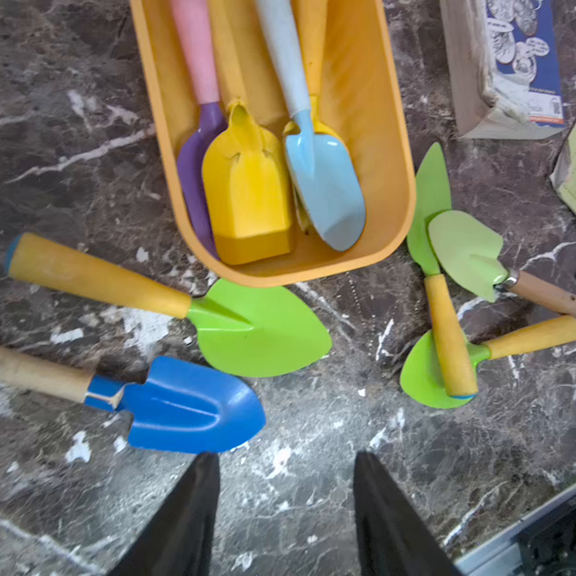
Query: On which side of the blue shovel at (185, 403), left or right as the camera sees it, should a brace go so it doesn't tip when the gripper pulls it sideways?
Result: right
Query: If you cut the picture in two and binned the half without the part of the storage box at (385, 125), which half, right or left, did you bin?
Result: left
